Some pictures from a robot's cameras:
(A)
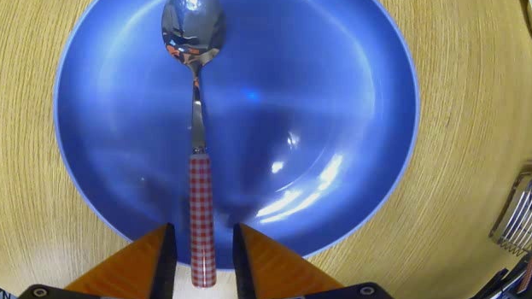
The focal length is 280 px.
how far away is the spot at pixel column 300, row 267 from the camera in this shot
Roughly 10.8cm from the viewpoint.
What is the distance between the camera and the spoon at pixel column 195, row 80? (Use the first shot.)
Depth: 14.7cm.
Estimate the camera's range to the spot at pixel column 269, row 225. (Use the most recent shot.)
Its depth is about 17.4cm.
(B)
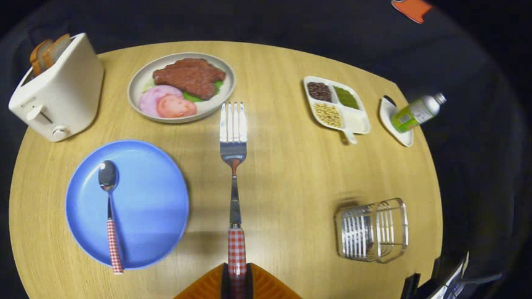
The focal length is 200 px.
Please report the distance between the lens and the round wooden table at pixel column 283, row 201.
Roughly 30.3cm from the viewpoint.
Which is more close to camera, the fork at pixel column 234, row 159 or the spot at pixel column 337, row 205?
The fork at pixel column 234, row 159 is nearer.
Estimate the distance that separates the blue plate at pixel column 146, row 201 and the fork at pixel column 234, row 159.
They're about 17.2cm apart.
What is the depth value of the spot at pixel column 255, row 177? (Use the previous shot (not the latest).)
Depth: 16.8cm.
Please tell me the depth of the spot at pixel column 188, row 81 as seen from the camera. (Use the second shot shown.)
I'd estimate 34.3cm.
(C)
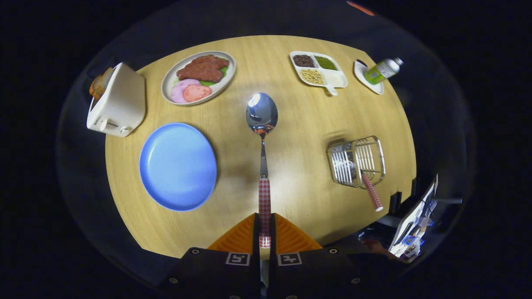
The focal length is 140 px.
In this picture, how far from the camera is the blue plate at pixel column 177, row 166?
Its depth is about 27.0cm.
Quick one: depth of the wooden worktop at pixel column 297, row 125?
Estimated at 30.9cm.
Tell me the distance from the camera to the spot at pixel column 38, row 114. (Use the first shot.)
Around 14.7cm.
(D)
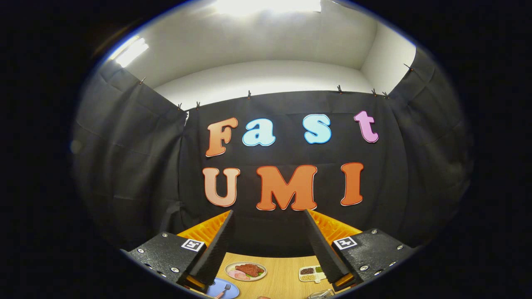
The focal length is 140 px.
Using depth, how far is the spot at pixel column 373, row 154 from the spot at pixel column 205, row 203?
It's about 119.5cm.
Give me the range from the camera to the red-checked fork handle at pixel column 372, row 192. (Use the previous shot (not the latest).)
It's roughly 18.3cm from the lens.
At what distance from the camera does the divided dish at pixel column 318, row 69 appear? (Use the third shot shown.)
Somewhere near 32.0cm.
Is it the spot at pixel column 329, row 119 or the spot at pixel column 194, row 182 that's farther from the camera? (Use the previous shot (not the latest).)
Looks like the spot at pixel column 329, row 119.
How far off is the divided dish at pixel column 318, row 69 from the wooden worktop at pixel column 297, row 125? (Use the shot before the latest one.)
roughly 20.8cm
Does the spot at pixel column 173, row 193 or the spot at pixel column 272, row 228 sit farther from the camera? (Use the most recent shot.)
the spot at pixel column 173, row 193
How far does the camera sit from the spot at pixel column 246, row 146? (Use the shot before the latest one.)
Depth: 29.3cm.
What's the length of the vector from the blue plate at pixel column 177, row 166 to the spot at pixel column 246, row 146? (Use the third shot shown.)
Just about 16.1cm.
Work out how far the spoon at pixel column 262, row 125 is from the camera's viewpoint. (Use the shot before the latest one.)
About 16.3cm from the camera.
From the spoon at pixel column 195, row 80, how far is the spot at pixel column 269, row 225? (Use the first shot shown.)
Roughly 11.1cm in a straight line.
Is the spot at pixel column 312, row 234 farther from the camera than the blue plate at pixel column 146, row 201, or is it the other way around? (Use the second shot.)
The spot at pixel column 312, row 234 is deeper.
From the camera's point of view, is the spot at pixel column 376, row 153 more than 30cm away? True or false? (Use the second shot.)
True
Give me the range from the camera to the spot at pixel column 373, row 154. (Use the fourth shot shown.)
68.4cm from the camera.
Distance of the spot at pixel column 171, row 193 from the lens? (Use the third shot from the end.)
Estimated at 25.5cm.
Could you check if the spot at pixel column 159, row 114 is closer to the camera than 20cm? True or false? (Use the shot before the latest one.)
False
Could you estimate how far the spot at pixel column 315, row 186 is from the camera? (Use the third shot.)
The camera is 29.6cm from the spot at pixel column 315, row 186.
